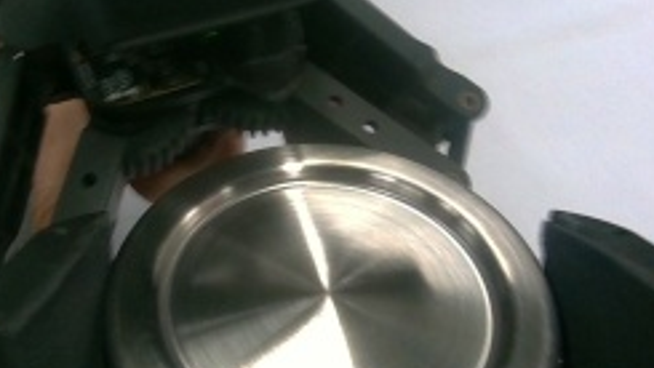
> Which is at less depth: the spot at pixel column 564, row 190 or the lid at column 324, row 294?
The lid at column 324, row 294
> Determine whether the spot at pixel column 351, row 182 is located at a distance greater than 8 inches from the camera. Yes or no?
No
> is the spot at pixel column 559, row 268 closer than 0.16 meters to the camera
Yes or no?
Yes
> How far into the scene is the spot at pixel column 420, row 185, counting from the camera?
96 millimeters
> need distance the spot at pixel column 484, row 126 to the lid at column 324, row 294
298 millimeters
